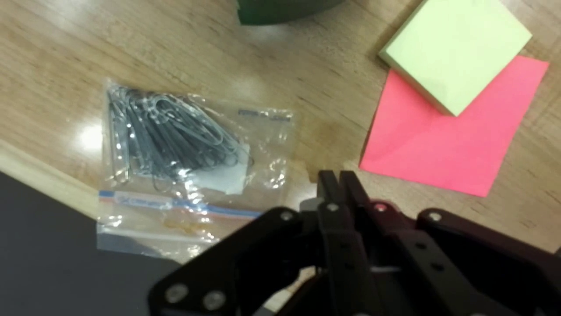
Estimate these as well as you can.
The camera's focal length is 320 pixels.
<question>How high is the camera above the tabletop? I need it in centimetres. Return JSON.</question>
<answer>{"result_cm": 17.6}</answer>
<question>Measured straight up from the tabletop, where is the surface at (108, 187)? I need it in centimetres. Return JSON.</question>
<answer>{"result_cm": 0.0}</answer>
